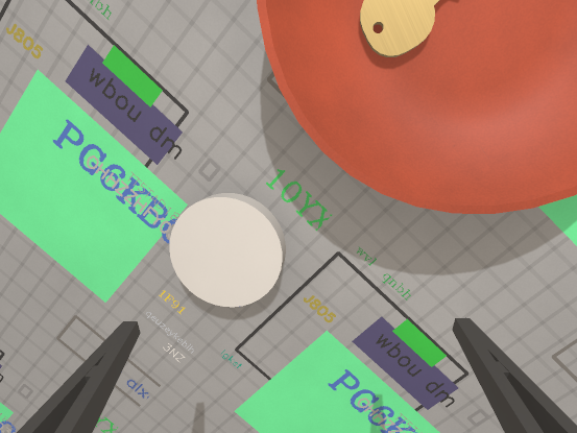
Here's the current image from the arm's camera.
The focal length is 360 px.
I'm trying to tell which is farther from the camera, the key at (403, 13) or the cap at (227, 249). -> The cap
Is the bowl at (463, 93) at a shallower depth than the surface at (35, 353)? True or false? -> True
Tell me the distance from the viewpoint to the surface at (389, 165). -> 13.5 centimetres
